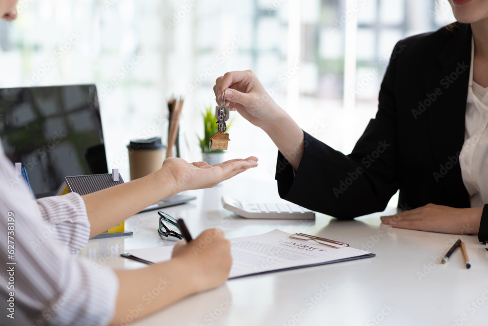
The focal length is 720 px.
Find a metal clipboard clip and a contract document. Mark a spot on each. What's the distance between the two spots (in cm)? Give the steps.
Metal clipboard clip: pixel (319, 240), depth ≈ 113.1 cm
Contract document: pixel (266, 254), depth ≈ 106.3 cm
Offset across the image ≈ 8.6 cm
Depth offset = 113.1 - 106.3 = 6.8 cm
Total distance = sqrt(offset across the image^2 + depth offset^2) = sqrt(8.6^2 + 6.8^2) = 11.0 cm
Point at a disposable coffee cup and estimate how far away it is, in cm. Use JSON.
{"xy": [145, 156], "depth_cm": 150.0}
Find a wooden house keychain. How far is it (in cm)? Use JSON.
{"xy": [222, 127], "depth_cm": 125.1}
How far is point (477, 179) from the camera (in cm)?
130.7
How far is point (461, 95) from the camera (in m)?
1.333
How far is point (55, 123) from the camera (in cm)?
141.9
